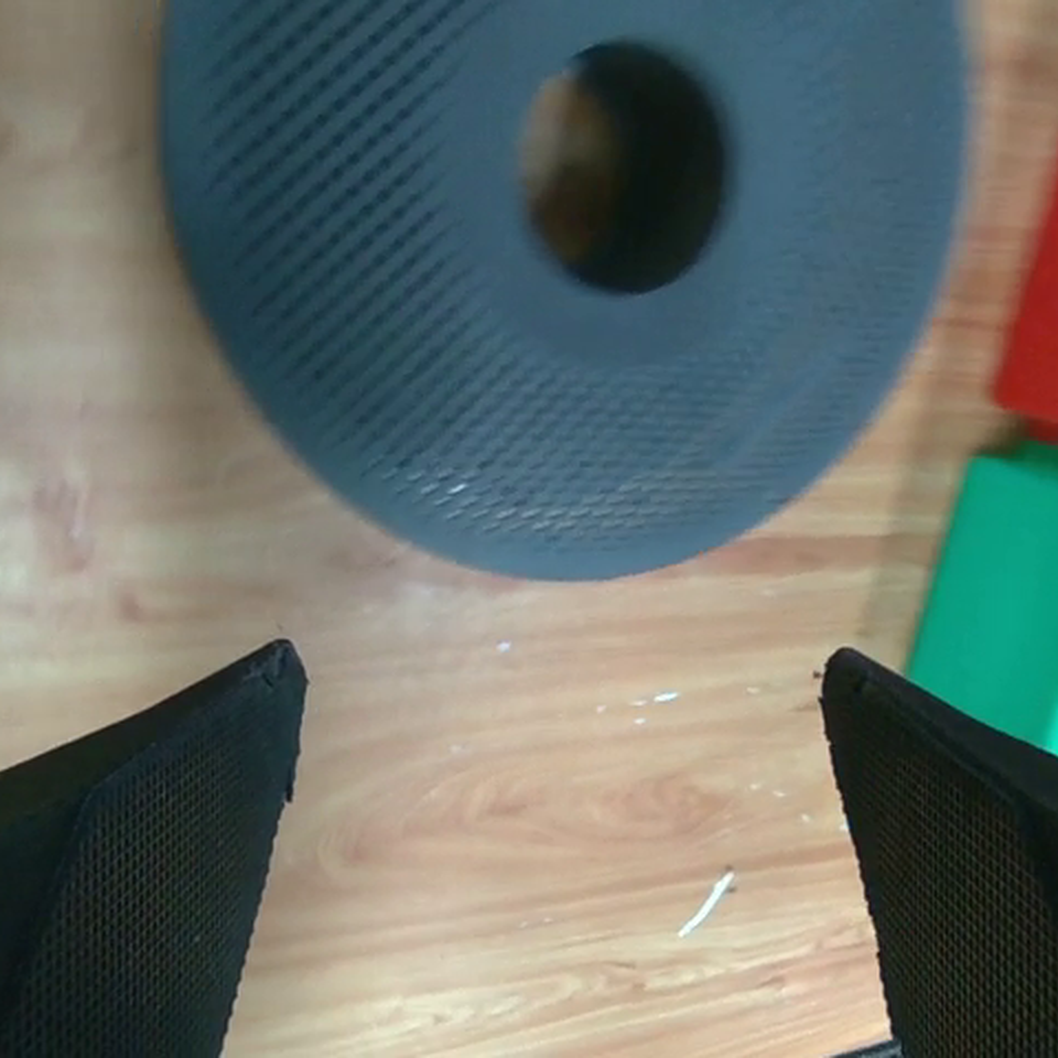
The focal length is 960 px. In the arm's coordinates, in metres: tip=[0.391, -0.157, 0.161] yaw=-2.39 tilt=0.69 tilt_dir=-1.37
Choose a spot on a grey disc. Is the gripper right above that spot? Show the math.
Grey disc: at (567, 417)
Going straight down, the gripper lands at: (423, 519)
Offset right in the picture ≈ 0.035 m
Offset up in the picture ≈ 0.022 m
Picture right, in the arm's axes = (cos(yaw), sin(yaw)) = (cos(-2.39), sin(-2.39)) = (-0.731, -0.683)
Picture up, in the arm's axes = (-sin(yaw), cos(yaw)) = (0.683, -0.731)
Move = offset right * picture right + offset up * picture up = 0.035 * (-0.731, -0.683) + 0.022 * (0.683, -0.731) = (-0.011, -0.040) m
New position = tip + move = (0.391, -0.157) + (-0.011, -0.040) = (0.380, -0.197) m
Length of the move = sqrt((-0.011)^2 + (-0.040)^2) = 0.041 m
Lined up (within 0.02 m)? 0.041 >= 0.02, so no
